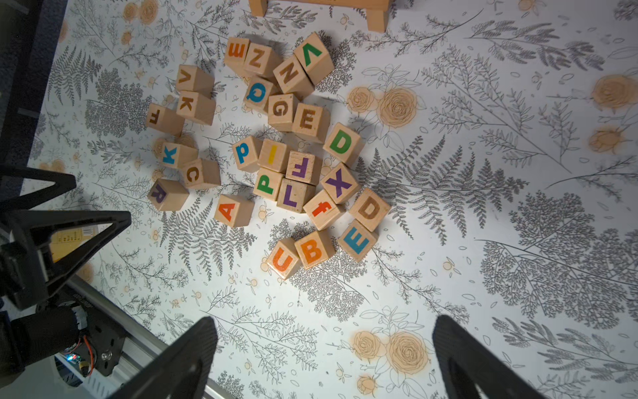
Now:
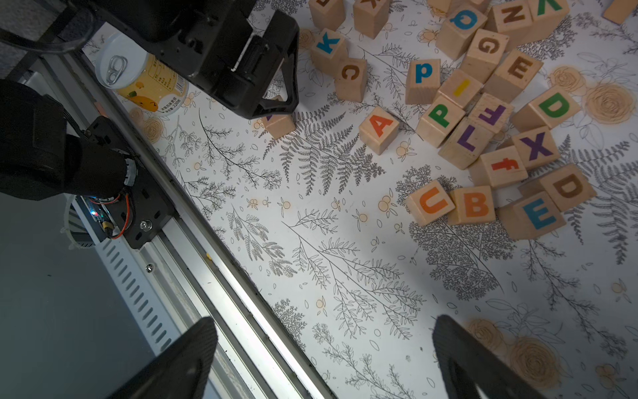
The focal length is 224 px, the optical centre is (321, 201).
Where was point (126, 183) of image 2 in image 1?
[79, 327]
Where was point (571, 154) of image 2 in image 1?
[383, 164]
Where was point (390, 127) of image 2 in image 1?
[234, 210]
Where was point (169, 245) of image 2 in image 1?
[132, 361]
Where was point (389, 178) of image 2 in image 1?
[262, 241]
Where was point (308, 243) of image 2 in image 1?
[223, 320]
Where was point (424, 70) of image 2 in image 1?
[242, 150]
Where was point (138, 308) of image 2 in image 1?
out of view
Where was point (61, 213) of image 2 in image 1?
[49, 368]
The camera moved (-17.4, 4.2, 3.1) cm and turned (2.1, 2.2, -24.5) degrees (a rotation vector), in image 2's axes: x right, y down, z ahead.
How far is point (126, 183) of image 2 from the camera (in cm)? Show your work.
Match in image 1: (79, 327)
Lens distortion: small, but non-square pixels can throw off triangulation
Depth ≈ 29.3 cm
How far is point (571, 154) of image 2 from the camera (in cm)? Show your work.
Match in image 1: (383, 164)
Lens distortion: small
Without the rotation = (383, 164) rotated by (-2.1, -2.2, 24.5) degrees = (382, 199)
Shift in x = 382 - 571 = -189 px
Pixels from centre = 382 - 321 = 61 px
Depth = (focal length * move right - pixels from centre * move ahead) / shift = (224 * (-17.4) - 61 * 3.1) / (-189) = (-3897.6 - 189.1) / (-189) = -4086.7 / (-189) = 21.6 cm
